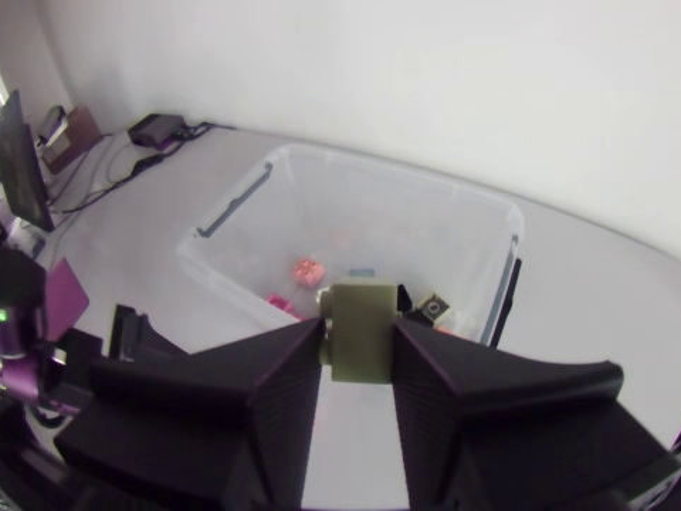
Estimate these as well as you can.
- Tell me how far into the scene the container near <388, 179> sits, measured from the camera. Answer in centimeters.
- 31 cm
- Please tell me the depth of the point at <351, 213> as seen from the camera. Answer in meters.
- 0.37 m
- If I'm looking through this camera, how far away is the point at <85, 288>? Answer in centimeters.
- 52 cm
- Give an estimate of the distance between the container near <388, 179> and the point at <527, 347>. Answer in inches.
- 11 in
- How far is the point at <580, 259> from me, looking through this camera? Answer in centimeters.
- 40 cm
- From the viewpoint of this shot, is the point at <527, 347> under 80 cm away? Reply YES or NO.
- YES
